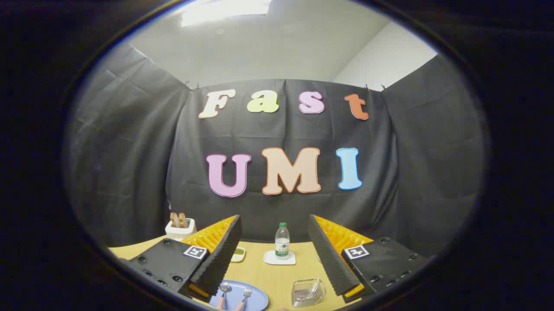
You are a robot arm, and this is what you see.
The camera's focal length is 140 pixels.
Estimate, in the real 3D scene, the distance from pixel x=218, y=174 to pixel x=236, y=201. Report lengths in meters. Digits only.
0.219
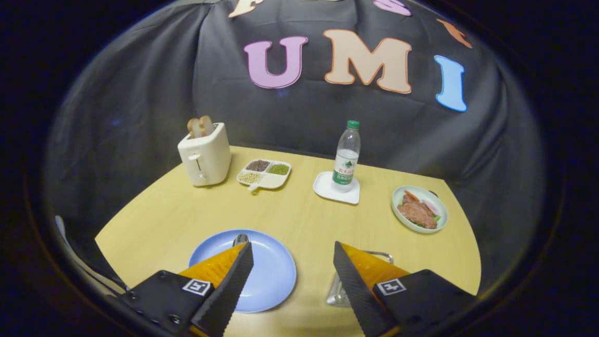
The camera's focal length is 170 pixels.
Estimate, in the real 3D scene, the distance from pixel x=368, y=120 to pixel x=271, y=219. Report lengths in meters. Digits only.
0.527
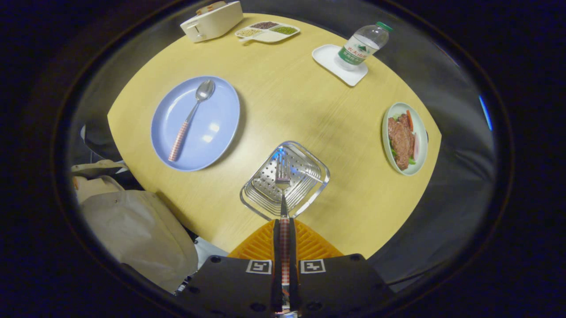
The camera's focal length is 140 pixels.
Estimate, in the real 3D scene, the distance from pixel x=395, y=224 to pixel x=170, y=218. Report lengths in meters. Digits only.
0.599
